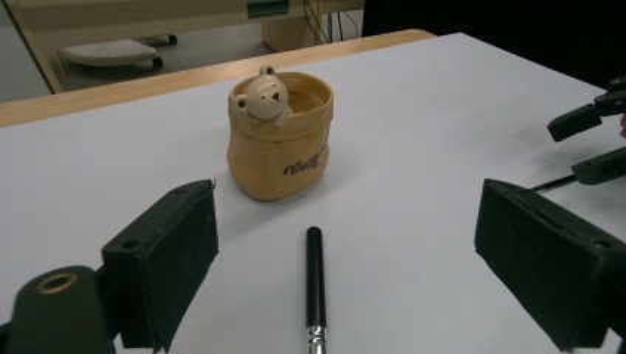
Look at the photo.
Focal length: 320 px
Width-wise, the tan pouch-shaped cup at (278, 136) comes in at 7.3 cm.
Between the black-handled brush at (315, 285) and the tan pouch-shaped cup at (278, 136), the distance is 10.1 cm.
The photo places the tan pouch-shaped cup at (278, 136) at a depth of 22.0 cm.
